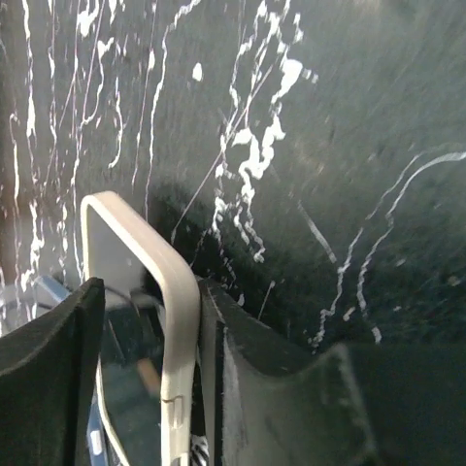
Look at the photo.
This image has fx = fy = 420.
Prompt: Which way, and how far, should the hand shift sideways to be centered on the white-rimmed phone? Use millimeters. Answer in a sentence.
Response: I need to move sideways to line up with the white-rimmed phone, and the move is 8 mm to the left.

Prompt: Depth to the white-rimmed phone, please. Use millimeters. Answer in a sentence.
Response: Relative to the camera, the white-rimmed phone sits at a depth of 149 mm.

